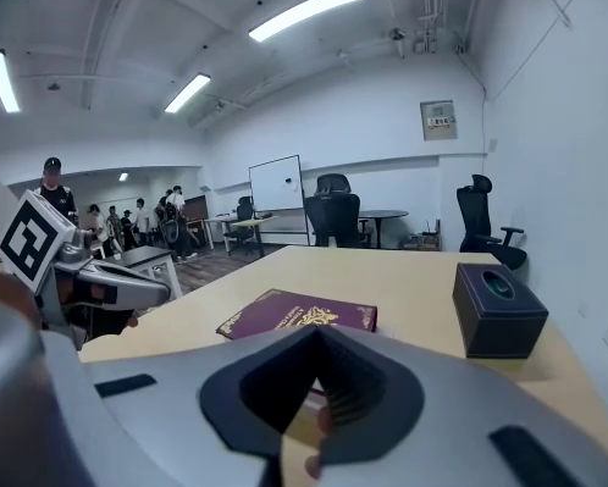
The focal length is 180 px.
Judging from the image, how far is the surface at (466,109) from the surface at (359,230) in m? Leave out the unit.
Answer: 2.27
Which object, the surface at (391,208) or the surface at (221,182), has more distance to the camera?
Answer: surface at (221,182)
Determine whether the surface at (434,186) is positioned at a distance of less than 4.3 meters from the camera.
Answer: yep
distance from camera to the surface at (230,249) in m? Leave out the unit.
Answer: 4.16
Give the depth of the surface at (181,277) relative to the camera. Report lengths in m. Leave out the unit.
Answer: 2.79
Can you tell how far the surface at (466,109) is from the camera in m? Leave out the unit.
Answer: 1.52
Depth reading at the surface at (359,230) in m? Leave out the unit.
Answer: 2.43
